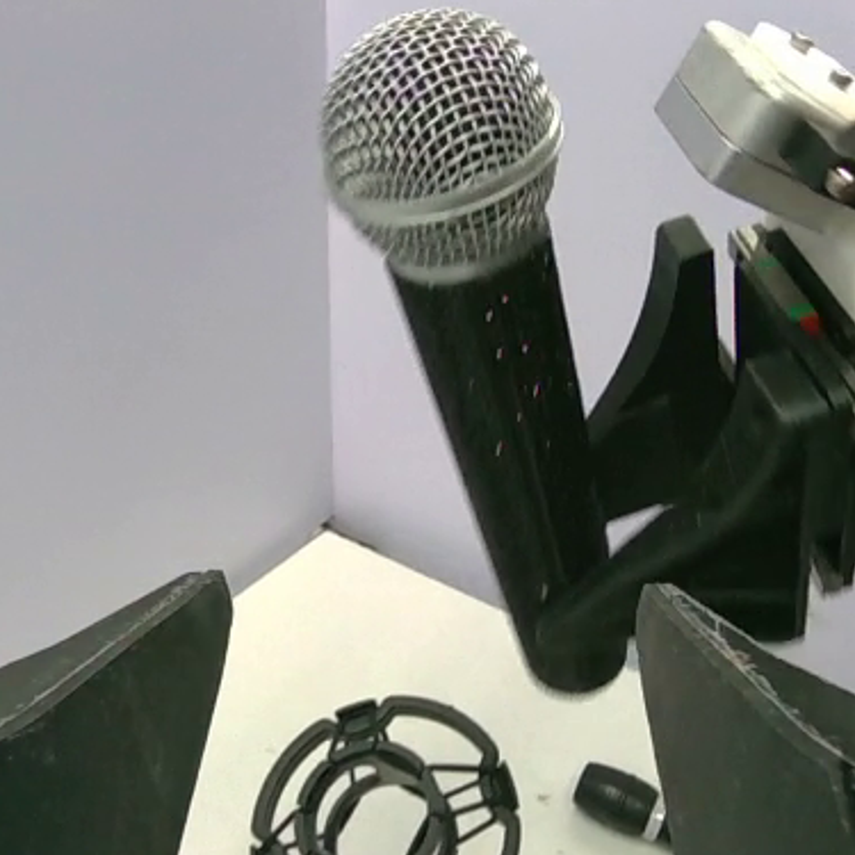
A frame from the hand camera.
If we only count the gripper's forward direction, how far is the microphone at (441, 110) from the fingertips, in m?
0.084m

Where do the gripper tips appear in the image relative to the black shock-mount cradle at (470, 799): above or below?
above

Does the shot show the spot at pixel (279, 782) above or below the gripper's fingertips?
below

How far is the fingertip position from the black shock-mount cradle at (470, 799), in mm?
222mm

